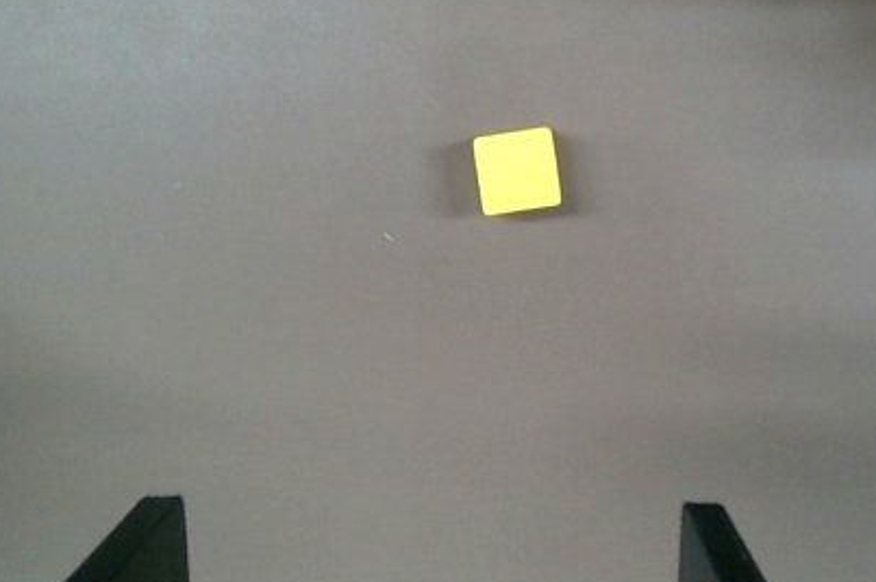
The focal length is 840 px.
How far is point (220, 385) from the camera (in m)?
0.599
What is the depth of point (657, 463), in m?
0.597
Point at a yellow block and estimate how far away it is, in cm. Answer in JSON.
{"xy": [518, 166], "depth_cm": 52.6}
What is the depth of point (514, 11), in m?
0.566
